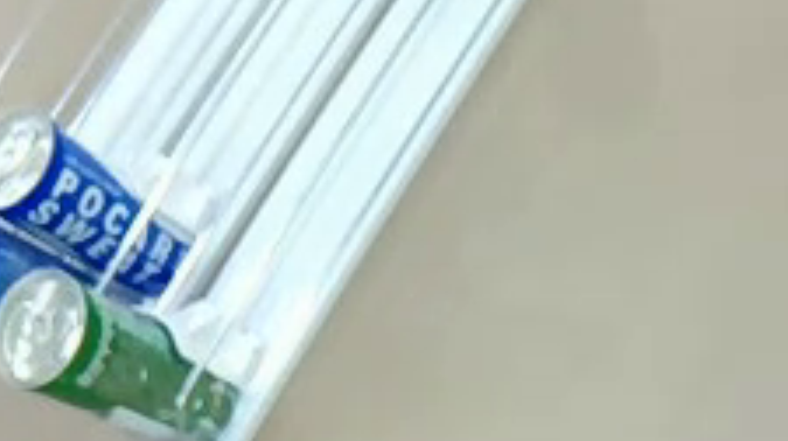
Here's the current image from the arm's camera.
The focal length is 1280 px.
Question: In this image, is the green can near (71, 348) narrower than 10 cm?
Answer: yes

